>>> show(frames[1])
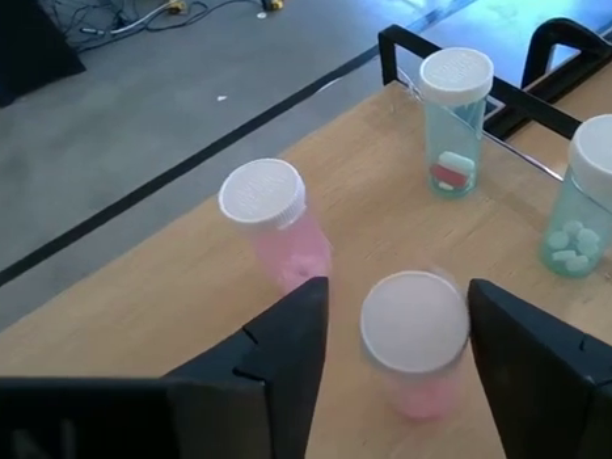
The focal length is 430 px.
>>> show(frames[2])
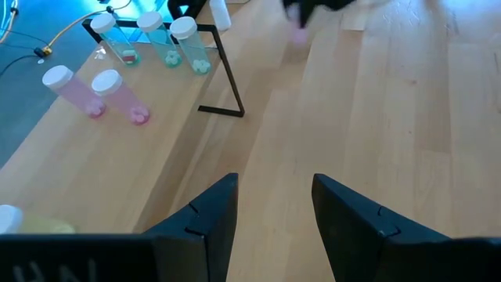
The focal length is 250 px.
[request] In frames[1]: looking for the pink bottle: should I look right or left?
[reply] right
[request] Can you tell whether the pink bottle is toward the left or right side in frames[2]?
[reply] left
